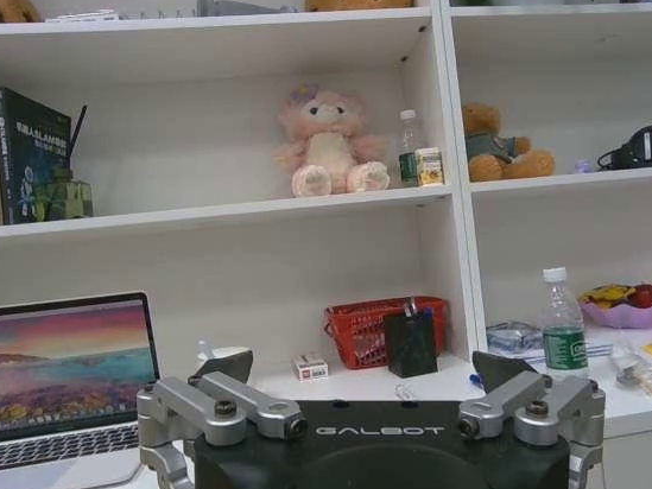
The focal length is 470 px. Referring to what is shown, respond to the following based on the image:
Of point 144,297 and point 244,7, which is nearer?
point 144,297

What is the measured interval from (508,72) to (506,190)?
420 mm

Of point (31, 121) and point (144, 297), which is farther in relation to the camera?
point (31, 121)

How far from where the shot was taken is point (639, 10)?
94.4 centimetres

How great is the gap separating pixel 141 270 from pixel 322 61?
615mm

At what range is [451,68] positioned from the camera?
0.894 metres

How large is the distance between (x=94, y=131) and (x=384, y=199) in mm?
669

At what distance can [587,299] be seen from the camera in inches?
43.02

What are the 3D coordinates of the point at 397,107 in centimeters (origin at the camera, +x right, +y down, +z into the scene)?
(17.1, -32.9, 112.0)

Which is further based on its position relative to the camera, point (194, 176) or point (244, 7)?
point (194, 176)

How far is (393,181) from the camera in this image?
110.4cm

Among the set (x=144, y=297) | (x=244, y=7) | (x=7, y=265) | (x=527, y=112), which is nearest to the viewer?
(x=144, y=297)

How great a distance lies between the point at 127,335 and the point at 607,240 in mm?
1132

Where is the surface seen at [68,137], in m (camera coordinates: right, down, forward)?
(-0.562, -0.235, 1.033)

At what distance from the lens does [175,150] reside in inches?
41.95

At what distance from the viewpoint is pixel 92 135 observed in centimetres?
104.9

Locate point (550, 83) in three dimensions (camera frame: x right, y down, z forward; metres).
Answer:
(0.570, -0.409, 1.166)

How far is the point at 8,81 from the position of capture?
3.253 feet

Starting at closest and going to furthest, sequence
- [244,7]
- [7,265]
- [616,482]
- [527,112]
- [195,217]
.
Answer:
[616,482]
[195,217]
[244,7]
[7,265]
[527,112]

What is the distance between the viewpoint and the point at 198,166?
3.508ft

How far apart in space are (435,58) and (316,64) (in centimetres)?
28.5

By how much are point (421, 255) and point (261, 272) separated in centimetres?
38.0

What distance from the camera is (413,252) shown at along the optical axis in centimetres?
111.7
